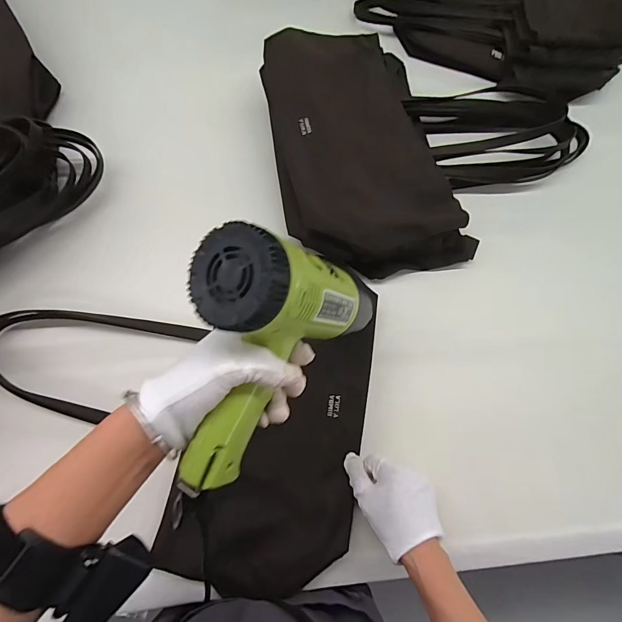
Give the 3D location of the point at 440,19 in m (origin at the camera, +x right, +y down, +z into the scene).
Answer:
(0.255, -0.574, 0.714)

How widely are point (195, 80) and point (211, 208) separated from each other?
23.0 centimetres

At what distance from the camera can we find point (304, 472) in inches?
17.01

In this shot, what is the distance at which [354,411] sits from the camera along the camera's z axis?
0.46 meters

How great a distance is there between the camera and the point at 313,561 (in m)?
0.41

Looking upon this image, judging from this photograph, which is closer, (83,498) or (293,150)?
(83,498)

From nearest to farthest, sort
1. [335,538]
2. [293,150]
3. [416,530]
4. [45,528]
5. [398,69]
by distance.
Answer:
[45,528], [416,530], [335,538], [293,150], [398,69]

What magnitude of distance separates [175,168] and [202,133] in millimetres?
82

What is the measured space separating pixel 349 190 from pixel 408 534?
423 mm

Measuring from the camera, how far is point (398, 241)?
0.51 metres

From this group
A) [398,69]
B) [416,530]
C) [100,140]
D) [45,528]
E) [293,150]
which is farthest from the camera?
[398,69]

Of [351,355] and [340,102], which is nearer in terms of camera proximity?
[351,355]

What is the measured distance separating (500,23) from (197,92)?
1.922 feet

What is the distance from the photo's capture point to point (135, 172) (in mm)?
640

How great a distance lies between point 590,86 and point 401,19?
37.2cm

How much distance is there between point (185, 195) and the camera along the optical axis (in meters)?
0.70

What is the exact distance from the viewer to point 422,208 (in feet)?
1.65

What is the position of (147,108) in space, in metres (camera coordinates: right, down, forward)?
(-0.288, -0.356, 0.637)

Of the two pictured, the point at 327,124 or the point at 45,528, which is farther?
the point at 327,124

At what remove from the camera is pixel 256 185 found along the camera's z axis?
0.72 meters

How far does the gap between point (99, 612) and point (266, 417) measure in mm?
164

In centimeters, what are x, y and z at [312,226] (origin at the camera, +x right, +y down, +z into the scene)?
(0.2, -11.5, 49.6)

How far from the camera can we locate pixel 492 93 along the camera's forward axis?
2.095ft
